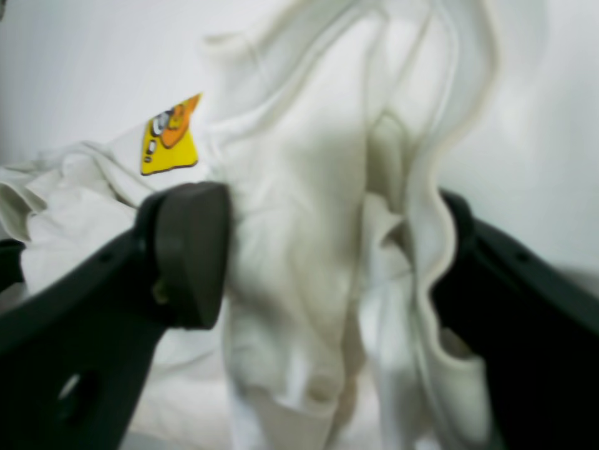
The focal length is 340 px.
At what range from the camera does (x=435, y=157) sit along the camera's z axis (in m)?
0.104

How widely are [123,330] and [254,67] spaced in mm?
84

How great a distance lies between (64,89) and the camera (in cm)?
39.9

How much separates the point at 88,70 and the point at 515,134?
394 millimetres

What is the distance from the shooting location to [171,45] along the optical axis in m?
0.254

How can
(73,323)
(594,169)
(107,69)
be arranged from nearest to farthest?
1. (73,323)
2. (594,169)
3. (107,69)

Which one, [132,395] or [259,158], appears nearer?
[132,395]

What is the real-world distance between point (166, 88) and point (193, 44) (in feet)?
0.132

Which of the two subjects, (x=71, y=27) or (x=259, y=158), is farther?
(x=71, y=27)

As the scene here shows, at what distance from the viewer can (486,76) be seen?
107 millimetres

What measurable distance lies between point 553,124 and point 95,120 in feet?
1.225

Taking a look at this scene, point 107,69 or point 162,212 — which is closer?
point 162,212

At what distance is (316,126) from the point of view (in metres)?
0.105

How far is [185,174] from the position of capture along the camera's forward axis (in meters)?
0.214

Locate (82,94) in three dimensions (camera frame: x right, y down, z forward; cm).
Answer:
(-22.5, -13.6, 36.3)

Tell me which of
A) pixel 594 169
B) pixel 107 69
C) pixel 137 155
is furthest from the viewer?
pixel 107 69

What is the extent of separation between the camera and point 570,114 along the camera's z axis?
0.105 metres

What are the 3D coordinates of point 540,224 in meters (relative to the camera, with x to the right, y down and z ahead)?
(0.081, 0.000, 0.111)

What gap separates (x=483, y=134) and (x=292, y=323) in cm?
8.5

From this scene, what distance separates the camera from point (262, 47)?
0.108 m

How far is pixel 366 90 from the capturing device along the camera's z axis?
0.354ft

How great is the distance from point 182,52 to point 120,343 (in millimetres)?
231

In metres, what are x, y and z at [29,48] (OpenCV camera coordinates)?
(-0.378, -0.247, 0.490)
